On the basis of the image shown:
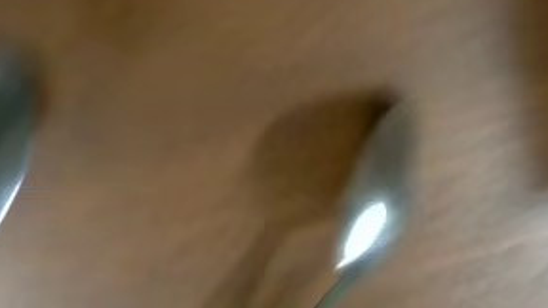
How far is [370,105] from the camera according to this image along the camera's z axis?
5.76 inches

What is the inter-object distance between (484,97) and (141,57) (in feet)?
0.268

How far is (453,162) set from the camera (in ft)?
0.515

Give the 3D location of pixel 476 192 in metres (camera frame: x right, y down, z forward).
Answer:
(0.053, 0.010, 0.162)

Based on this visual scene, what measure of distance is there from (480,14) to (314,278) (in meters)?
0.078

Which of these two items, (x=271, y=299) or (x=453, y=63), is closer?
(x=453, y=63)

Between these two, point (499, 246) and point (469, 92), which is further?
point (499, 246)

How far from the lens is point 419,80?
0.478ft

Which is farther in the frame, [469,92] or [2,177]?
[469,92]

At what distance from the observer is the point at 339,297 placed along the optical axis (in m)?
0.170

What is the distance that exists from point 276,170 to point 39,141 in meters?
0.055

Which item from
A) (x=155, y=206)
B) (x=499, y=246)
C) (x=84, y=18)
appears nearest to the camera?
(x=84, y=18)

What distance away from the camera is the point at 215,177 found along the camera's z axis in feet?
0.483

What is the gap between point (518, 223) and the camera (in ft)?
0.555

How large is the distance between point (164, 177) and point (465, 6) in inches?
3.11

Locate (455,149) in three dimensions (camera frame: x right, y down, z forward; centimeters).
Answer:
(4.5, -0.1, 15.5)

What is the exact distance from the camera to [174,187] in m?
0.147

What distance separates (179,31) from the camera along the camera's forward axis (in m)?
0.131

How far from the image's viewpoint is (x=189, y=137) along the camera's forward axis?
0.142m

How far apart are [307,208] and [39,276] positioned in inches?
2.69

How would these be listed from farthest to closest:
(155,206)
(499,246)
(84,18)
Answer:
1. (499,246)
2. (155,206)
3. (84,18)

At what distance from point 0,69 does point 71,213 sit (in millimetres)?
37

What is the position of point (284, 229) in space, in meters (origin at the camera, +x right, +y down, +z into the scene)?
(0.003, 0.019, 0.157)
